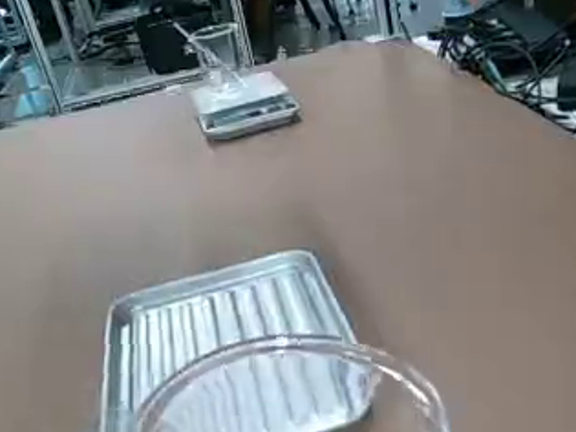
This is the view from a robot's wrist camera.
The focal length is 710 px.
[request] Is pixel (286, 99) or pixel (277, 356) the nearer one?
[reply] pixel (277, 356)
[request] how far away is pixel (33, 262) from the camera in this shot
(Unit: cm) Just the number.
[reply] 82.5
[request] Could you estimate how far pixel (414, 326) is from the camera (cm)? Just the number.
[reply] 56.5
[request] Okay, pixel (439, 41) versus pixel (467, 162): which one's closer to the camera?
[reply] pixel (467, 162)
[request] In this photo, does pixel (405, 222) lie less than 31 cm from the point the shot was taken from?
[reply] no
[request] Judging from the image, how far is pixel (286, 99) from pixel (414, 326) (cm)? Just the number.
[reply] 61.8
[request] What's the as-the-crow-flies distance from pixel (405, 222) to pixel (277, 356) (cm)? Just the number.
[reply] 55.3
